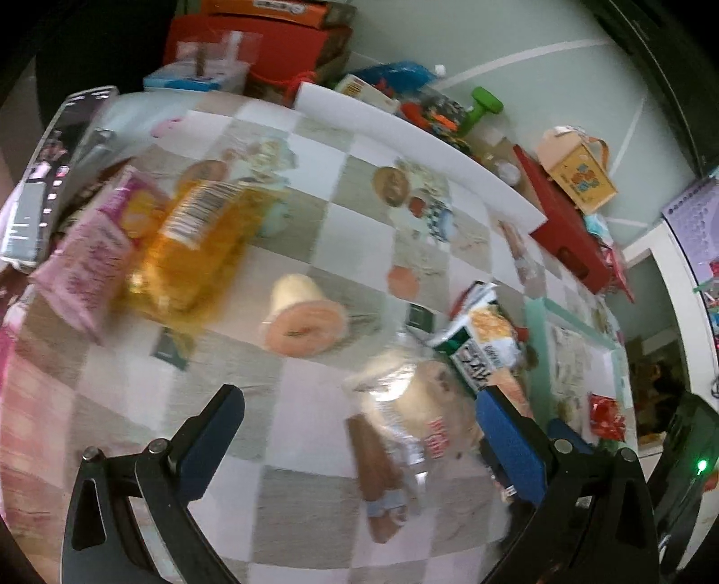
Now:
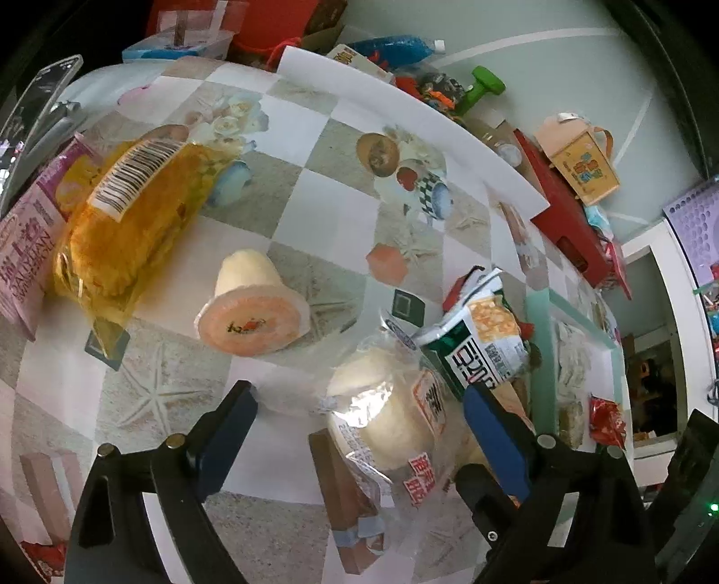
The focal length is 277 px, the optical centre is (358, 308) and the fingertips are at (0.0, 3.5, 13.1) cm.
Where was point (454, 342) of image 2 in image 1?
[458, 344]
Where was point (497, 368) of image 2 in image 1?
[494, 364]
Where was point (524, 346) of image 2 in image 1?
[517, 346]
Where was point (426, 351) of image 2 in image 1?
[436, 352]
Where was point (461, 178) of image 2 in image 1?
[464, 202]
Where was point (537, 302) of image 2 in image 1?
[534, 310]
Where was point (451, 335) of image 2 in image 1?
[455, 339]
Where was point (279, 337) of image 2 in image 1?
[323, 341]
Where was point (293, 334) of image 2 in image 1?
[333, 339]
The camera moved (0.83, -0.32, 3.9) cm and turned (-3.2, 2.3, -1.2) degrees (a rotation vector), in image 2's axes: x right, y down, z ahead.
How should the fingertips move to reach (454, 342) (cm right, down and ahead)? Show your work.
Same point in image 1: (458, 344)
Lens distortion: too large to triangulate
Estimated depth ≈ 14.5 cm
Right of the camera ≈ 5.3 cm
Down from the camera ≈ 1.9 cm
From the fingertips = (right, down, depth) − fingertips = (5.3, 1.9, 14.5) − (0.0, 3.5, 13.1) = (5.3, -1.6, 1.4) cm
Between the fingers? no
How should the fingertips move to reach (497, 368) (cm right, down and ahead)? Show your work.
Same point in image 1: (494, 364)
Lens distortion: too large to triangulate
Estimated depth ≈ 14.9 cm
Right of the camera ≈ 8.4 cm
Down from the camera ≈ 3.6 cm
From the fingertips = (right, down, depth) − fingertips = (8.4, 3.6, 14.9) − (0.0, 3.5, 13.1) = (8.4, 0.1, 1.8) cm
Between the fingers? no
